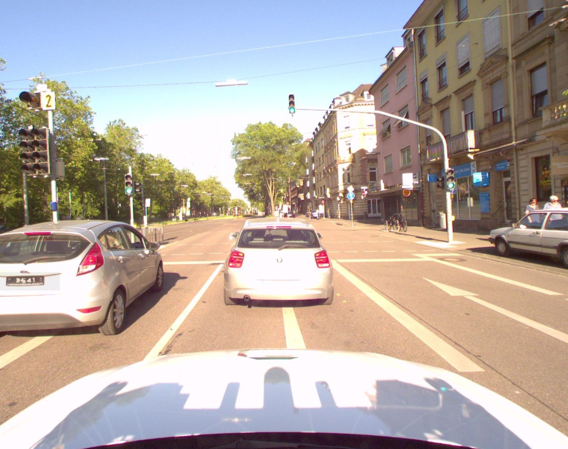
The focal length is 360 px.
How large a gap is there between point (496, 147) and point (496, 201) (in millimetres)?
2714

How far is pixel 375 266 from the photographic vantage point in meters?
10.00

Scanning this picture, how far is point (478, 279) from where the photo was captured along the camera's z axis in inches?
318

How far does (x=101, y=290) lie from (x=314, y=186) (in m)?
76.0

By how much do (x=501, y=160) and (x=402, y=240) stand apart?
609 centimetres

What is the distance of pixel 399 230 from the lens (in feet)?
76.7

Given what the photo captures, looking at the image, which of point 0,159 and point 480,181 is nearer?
point 480,181

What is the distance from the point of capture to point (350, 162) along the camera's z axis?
1940 inches

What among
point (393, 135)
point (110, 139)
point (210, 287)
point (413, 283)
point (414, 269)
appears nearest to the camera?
point (210, 287)

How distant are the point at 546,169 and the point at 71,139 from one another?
149 feet

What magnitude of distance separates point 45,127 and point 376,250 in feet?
36.0

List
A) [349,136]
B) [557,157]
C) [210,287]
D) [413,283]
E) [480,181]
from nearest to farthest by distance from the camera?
[210,287] → [413,283] → [557,157] → [480,181] → [349,136]

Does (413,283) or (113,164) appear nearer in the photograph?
(413,283)

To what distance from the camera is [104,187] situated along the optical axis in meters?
55.8

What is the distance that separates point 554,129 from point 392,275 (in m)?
9.32

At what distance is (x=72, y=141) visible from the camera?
45.0m

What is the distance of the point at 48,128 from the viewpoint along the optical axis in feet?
27.3

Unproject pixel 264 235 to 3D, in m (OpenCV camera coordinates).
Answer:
(-0.41, 0.21, 7.31)

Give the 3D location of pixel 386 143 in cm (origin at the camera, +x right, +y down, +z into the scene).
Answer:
(912, -722, 3312)

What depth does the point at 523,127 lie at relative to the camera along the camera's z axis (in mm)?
16251

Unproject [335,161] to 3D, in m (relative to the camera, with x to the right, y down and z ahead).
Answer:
(7.50, -9.42, 54.84)

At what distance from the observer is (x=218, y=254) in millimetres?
12717
